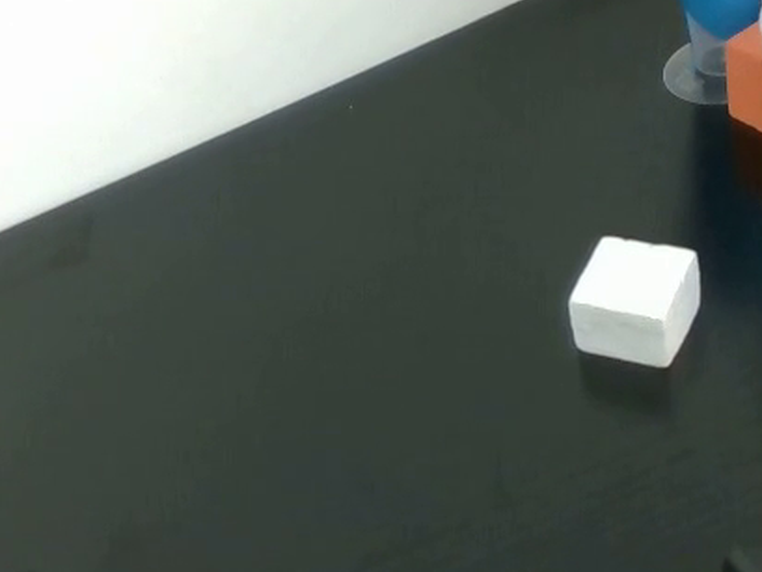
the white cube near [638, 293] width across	45 mm
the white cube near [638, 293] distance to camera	402 mm
